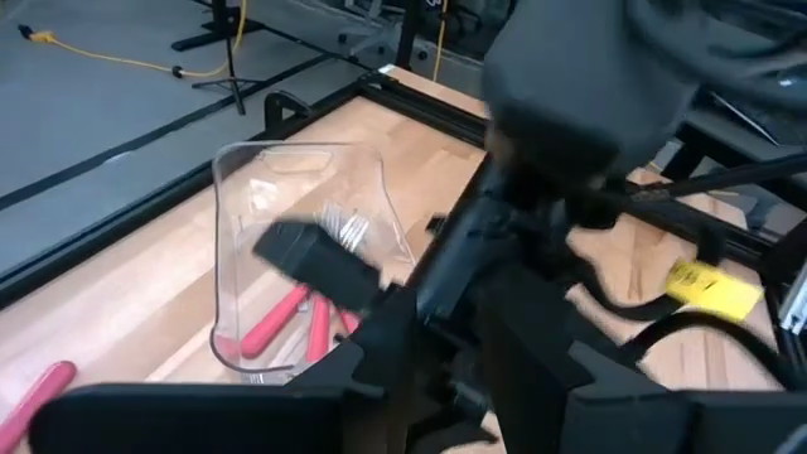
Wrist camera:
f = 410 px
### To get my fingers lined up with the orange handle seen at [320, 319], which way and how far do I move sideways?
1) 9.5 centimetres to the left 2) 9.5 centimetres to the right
1

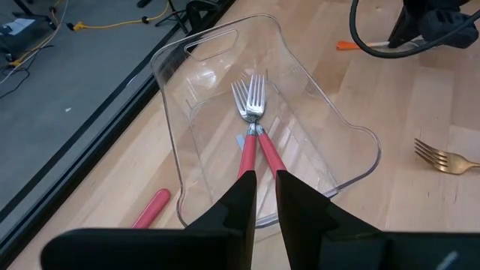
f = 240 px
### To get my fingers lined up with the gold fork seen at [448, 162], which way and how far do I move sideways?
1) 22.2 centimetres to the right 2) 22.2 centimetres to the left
1

